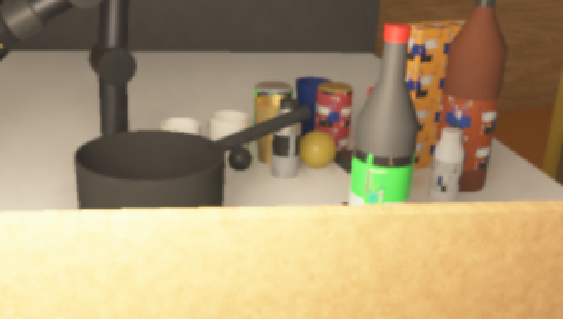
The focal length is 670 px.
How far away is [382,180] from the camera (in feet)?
2.70

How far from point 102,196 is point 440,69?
0.63 metres

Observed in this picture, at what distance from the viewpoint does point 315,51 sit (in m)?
2.16

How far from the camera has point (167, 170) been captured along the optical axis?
998mm

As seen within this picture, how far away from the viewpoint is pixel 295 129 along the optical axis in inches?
43.57

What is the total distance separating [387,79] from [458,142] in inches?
11.67

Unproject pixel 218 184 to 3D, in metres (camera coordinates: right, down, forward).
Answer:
(-0.083, 0.032, 0.868)

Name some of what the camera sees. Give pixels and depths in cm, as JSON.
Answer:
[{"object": "bottle", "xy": [386, 130], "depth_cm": 80.1}]

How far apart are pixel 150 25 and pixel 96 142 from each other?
118.5 centimetres

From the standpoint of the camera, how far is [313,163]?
115.5 cm

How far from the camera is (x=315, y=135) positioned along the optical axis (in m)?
1.16

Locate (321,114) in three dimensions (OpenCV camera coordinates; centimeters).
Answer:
(7.3, -8.5, 124.8)

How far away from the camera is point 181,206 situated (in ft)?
2.70

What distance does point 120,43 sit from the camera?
40.09 inches

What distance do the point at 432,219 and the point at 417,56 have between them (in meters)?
0.60
